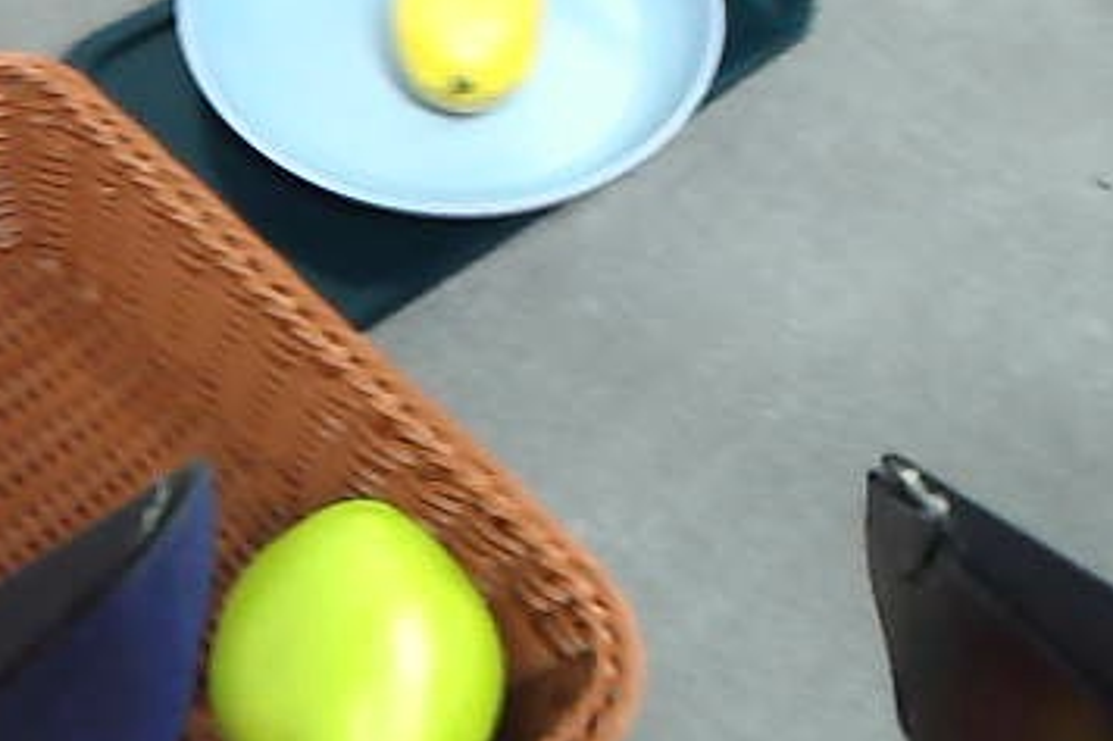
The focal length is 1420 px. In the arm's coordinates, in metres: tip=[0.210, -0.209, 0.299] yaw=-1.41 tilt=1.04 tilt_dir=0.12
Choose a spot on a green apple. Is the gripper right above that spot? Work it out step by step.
Green apple: at (357, 642)
Spot straight below the gripper: below the picture
Offset right in the picture ≈ -0.033 m
Offset up in the picture ≈ 0.070 m
Picture right, in the arm's axes = (cos(yaw), sin(yaw)) = (cos(-1.41), sin(-1.41)) = (0.160, -0.987)
Picture up, in the arm's axes = (-sin(yaw), cos(yaw)) = (0.987, 0.160)
Move = offset right · picture right + offset up · picture up = -0.033 · (0.160, -0.987) + 0.070 · (0.987, 0.160) = (0.064, 0.044) m
Target = tip + move = (0.210, -0.209) + (0.064, 0.044) = (0.274, -0.165) m
Distance to move = √(0.064² + 0.044²) = 0.078 m
Lined up (within 0.02 m)? 0.078 ≥ 0.02, so no
